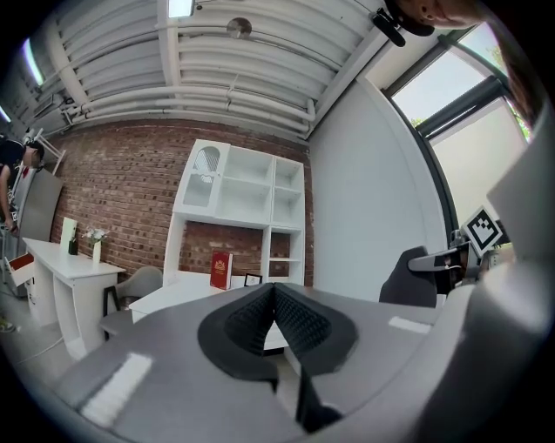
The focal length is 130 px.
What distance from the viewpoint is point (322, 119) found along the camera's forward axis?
153.1 centimetres

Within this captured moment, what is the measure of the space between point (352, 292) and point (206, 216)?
1.250 m

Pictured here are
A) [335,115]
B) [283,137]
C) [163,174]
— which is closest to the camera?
[163,174]

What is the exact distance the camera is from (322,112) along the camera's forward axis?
1382mm

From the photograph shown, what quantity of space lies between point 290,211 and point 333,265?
68.1 cm

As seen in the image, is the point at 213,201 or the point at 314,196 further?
the point at 314,196

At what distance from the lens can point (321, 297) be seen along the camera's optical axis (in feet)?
0.266

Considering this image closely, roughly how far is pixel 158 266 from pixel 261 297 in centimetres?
134.3

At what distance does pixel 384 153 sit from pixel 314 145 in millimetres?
1090

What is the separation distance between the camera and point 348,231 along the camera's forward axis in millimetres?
1054

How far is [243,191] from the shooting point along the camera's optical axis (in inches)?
45.71

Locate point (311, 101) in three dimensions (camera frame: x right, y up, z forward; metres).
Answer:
(0.464, 1.626, 1.380)

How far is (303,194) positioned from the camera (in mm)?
1163

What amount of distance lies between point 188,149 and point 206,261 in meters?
1.213

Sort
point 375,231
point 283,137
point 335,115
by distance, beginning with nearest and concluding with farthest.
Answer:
point 375,231
point 335,115
point 283,137

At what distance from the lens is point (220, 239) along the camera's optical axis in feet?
3.693

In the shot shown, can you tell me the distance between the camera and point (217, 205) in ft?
2.951

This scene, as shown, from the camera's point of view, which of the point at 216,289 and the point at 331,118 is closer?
the point at 216,289

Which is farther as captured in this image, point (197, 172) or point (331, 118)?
point (331, 118)

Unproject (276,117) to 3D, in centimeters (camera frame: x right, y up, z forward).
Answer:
(-0.7, 125.2, 132.9)

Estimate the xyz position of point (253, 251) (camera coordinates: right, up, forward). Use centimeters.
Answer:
(-22.1, -28.7, 120.7)

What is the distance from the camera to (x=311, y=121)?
1359 millimetres

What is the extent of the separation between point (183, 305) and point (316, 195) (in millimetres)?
1608
